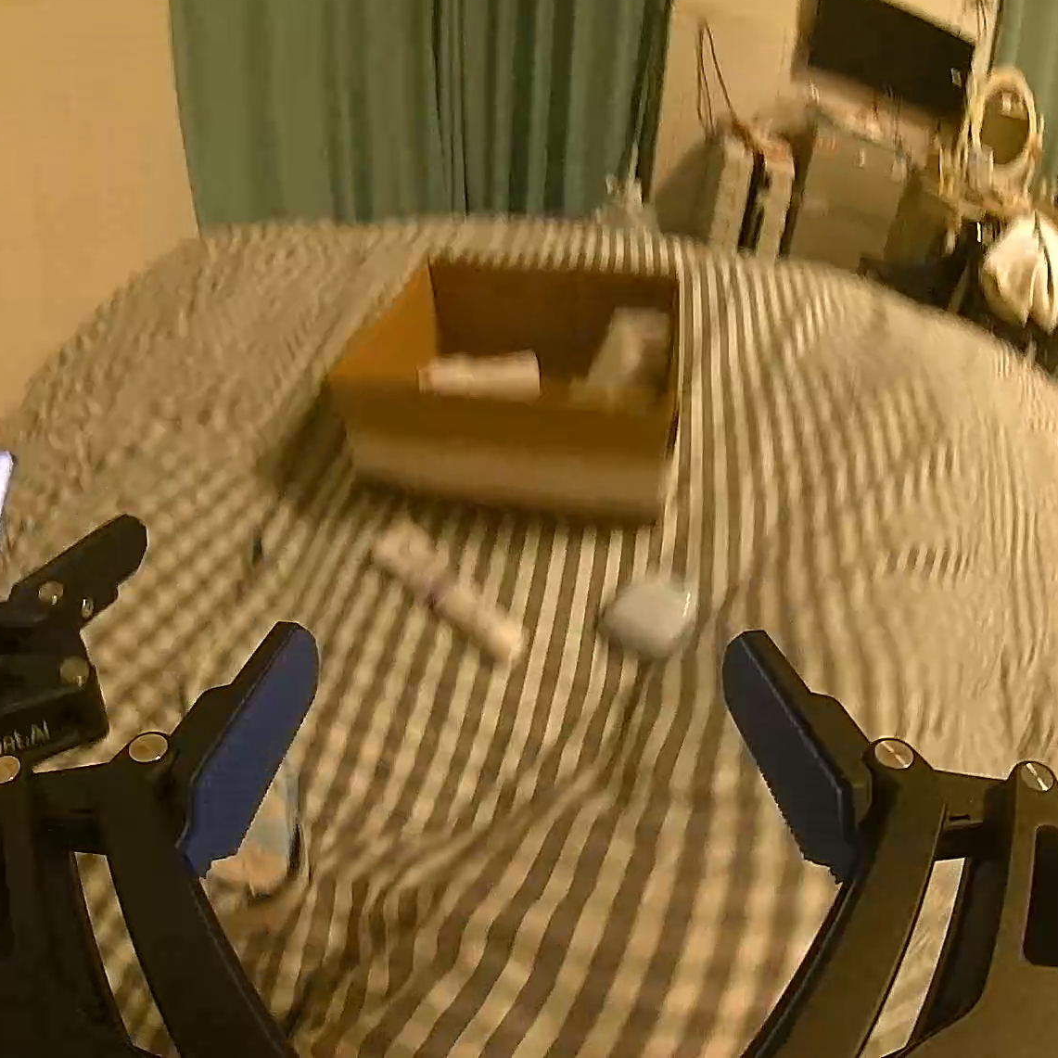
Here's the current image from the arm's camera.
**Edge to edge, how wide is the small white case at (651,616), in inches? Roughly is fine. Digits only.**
2

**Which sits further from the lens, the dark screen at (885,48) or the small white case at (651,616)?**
dark screen

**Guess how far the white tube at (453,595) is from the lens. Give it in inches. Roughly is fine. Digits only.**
13

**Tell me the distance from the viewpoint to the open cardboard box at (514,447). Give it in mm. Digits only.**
346

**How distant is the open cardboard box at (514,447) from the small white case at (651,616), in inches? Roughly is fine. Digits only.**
5

